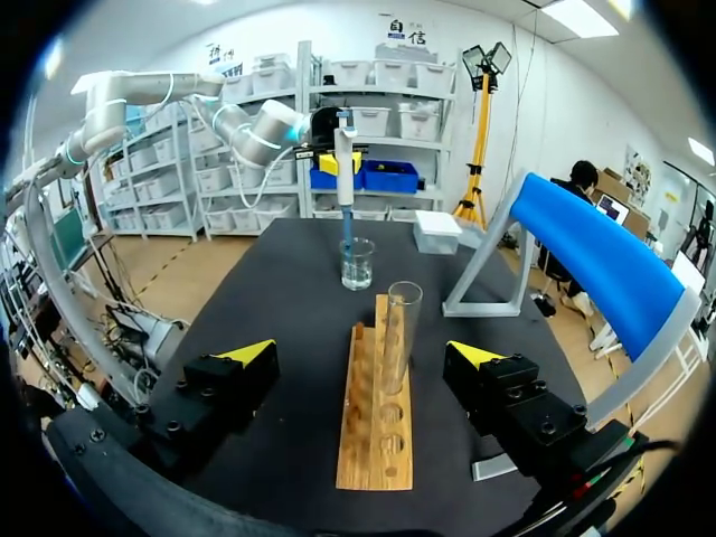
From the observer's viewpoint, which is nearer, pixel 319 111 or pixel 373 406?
pixel 373 406

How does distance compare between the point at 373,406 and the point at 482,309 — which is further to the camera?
the point at 482,309

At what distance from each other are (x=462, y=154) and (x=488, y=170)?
0.33m

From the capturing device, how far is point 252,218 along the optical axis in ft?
6.51

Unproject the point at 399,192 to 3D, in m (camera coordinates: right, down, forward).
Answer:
(0.290, -0.533, 1.774)

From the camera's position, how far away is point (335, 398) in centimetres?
26.7

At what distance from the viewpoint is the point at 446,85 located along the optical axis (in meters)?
1.33

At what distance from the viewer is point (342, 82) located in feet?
4.72

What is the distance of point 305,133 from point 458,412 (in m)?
0.61

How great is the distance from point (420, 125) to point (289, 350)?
1.72m

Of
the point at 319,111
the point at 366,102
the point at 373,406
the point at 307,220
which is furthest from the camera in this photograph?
the point at 366,102

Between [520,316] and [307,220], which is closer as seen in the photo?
[520,316]

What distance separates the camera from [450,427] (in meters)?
0.23

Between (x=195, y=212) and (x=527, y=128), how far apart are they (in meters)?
3.77

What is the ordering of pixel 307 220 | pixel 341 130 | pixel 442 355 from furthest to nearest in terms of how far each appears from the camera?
pixel 307 220 > pixel 442 355 > pixel 341 130

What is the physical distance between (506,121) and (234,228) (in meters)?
2.96

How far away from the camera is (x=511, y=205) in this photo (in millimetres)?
274

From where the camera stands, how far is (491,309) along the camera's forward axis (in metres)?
0.39

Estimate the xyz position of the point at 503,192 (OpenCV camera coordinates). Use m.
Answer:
(1.539, -0.745, 2.167)

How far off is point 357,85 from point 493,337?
1760 mm

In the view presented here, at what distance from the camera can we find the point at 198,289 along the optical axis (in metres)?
1.53

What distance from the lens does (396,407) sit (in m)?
0.18

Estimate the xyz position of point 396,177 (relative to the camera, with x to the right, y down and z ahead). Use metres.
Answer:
(0.254, -0.631, 1.684)
